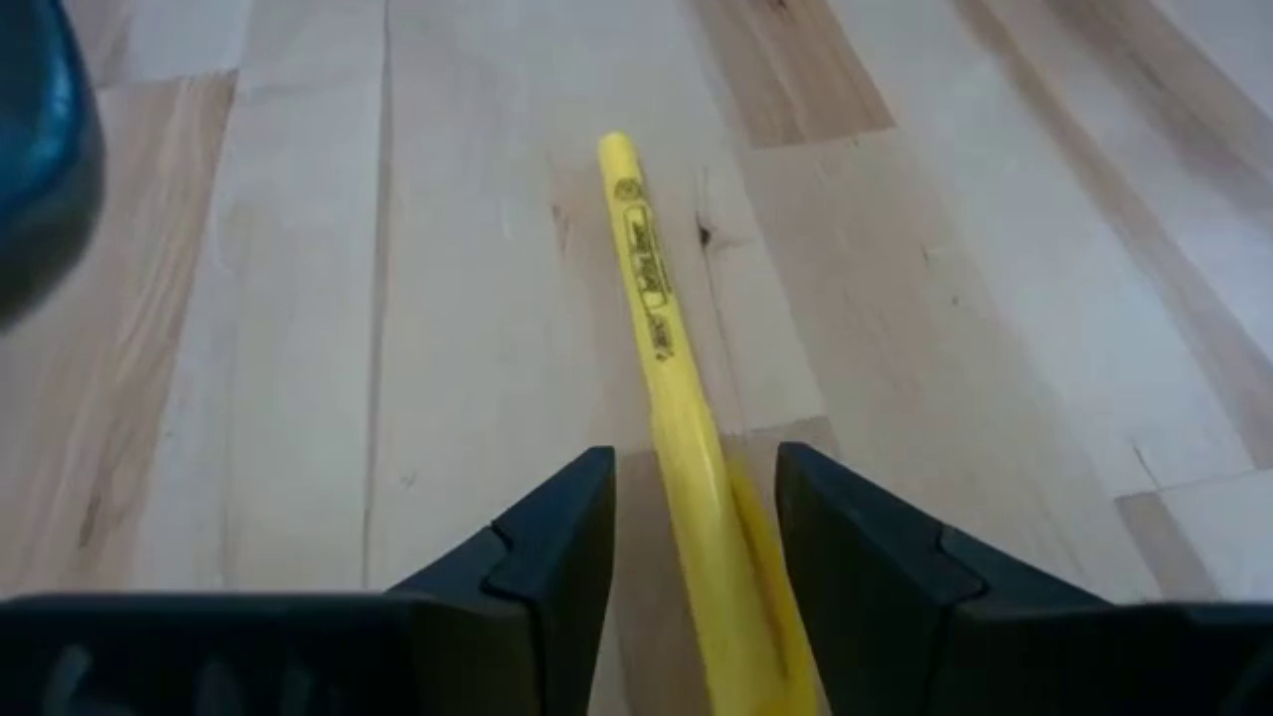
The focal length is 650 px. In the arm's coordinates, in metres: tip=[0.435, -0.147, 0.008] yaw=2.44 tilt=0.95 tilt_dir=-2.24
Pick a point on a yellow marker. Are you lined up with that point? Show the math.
Yellow marker: pixel (677, 388)
Going straight down, the gripper lands at: (700, 484)
Offset right in the picture ≈ -0.004 m
Offset up in the picture ≈ 0.019 m
Picture right, in the arm's axes = (cos(yaw), sin(yaw)) = (cos(2.44), sin(2.44)) = (-0.764, 0.645)
Picture up, in the arm's axes = (-sin(yaw), cos(yaw)) = (-0.645, -0.764)
Move = offset right × picture right + offset up × picture up = -0.004 × (-0.764, 0.645) + 0.019 × (-0.645, -0.764) = (-0.009, -0.017) m
Target = tip + move = (0.435, -0.147) + (-0.009, -0.017) = (0.426, -0.164) m
Distance to move = √((-0.009)² + (-0.017)²) = 0.019 m
Lined up (within 0.02 m)? 0.019 < 0.02, so yes
